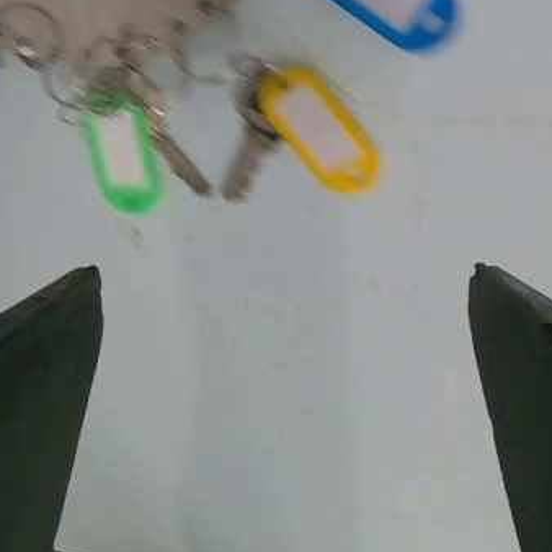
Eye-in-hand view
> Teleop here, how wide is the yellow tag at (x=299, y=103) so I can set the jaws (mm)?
22 millimetres
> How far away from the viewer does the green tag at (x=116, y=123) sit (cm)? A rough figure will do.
25 centimetres
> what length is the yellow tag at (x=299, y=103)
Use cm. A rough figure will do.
5 centimetres
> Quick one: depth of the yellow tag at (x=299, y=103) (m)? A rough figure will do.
0.22 metres
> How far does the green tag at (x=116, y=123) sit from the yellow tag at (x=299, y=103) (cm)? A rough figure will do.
7 centimetres
